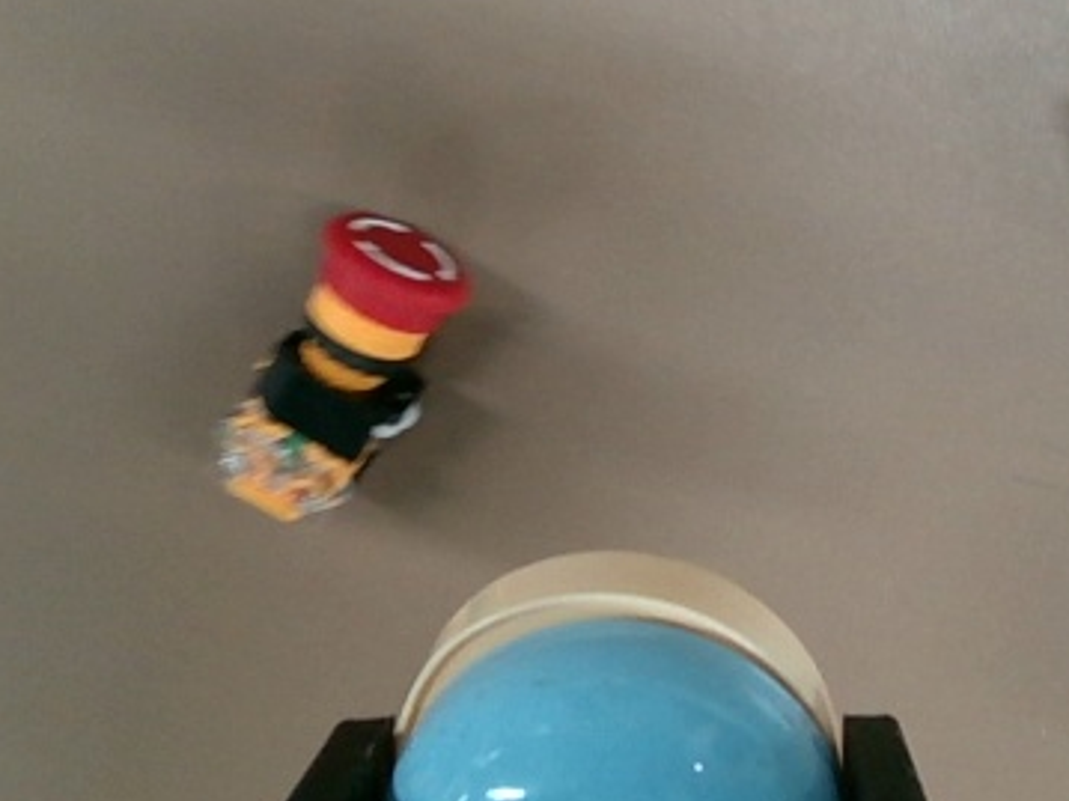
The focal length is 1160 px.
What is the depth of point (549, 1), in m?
0.28
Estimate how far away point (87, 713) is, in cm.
34.1
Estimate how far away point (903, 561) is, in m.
0.32
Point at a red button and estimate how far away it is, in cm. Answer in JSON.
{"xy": [391, 269], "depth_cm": 27.5}
